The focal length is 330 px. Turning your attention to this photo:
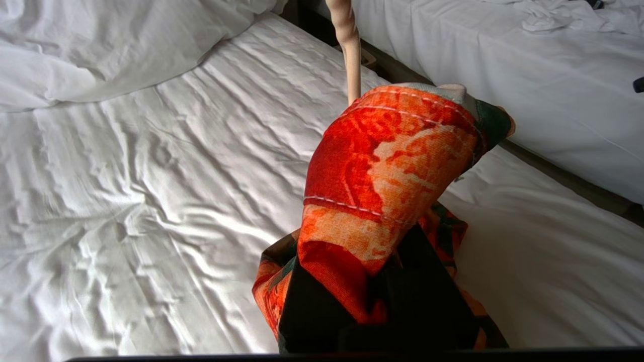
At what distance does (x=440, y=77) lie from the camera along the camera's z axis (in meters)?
1.221

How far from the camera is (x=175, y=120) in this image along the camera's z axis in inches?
26.85

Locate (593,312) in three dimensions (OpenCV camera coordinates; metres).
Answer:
(0.334, 0.152, 0.395)

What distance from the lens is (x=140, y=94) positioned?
2.433 feet

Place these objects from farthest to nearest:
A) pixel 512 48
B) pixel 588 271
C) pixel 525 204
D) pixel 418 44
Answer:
pixel 418 44 > pixel 512 48 > pixel 525 204 > pixel 588 271

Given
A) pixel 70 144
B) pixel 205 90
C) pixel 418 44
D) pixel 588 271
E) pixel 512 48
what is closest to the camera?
pixel 588 271

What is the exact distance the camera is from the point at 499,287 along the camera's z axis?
0.421 m

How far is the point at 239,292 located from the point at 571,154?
1.037 m

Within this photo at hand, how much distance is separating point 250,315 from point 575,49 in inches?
42.58

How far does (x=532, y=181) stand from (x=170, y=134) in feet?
2.201

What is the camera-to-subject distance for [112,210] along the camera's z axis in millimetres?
532

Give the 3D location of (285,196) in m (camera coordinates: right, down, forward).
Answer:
(-0.056, 0.014, 0.535)

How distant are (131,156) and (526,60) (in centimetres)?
106.7

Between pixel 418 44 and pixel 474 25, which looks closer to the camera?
pixel 474 25

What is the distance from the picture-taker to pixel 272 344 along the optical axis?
0.391m

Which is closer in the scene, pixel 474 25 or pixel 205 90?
pixel 205 90

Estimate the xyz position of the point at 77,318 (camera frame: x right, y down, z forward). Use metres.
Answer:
(-0.308, 0.165, 0.417)

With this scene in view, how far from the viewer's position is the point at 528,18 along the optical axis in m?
0.996

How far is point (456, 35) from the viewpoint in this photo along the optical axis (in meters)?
1.100

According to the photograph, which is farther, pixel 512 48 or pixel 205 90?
pixel 512 48

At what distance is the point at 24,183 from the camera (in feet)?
1.884

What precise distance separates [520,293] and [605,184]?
779mm

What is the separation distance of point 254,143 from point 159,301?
0.318m
